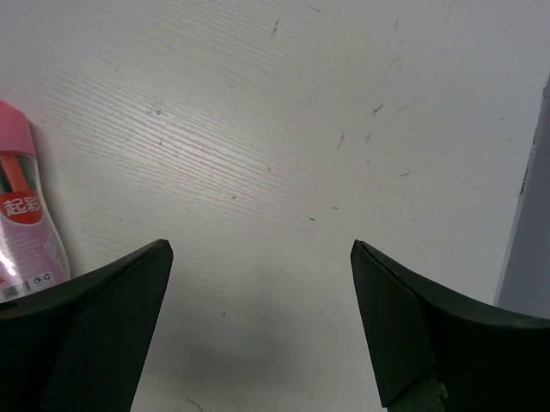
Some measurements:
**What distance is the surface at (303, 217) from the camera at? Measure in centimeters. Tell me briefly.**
In this image, the depth of the surface at (303, 217) is roughly 26.8 centimeters.

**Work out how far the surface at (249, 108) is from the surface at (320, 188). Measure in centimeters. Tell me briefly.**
The estimated distance from the surface at (320, 188) to the surface at (249, 108) is 8.4 centimeters.

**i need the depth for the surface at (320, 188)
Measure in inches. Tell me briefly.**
Looking through the camera, the surface at (320, 188) is about 10.7 inches away.

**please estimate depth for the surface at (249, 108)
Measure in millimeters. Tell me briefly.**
From where the picture was taken, the surface at (249, 108) is about 261 millimeters away.

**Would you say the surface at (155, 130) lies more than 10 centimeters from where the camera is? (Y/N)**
Y

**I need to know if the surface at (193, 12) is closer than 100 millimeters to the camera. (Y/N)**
N

